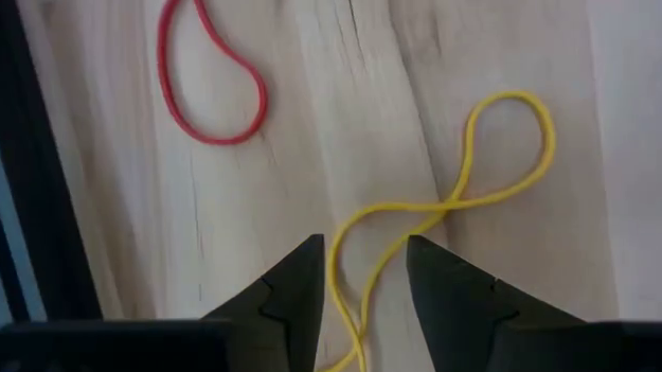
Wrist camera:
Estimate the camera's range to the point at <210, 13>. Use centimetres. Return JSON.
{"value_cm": 11.5}
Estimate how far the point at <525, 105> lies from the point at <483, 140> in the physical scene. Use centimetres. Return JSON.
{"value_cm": 1.7}
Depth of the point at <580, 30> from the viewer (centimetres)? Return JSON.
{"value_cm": 10.2}
